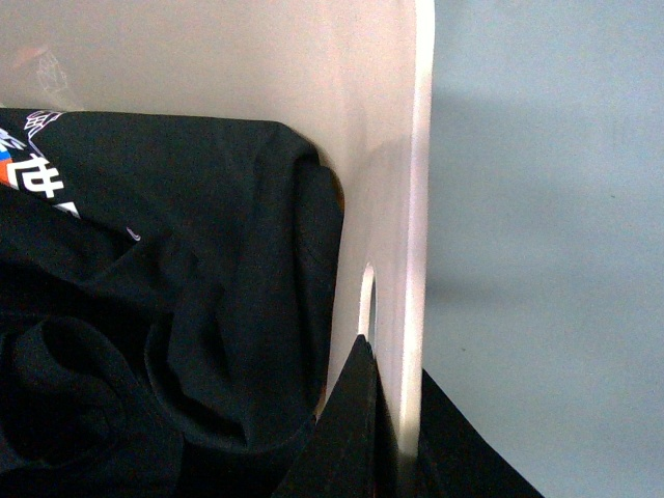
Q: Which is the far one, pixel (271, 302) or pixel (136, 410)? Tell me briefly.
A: Pixel (136, 410) is deeper.
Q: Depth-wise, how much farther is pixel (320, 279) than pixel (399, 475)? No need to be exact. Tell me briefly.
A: My estimate is 13 cm.
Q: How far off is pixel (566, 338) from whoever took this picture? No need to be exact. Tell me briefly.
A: Approximately 31 cm.
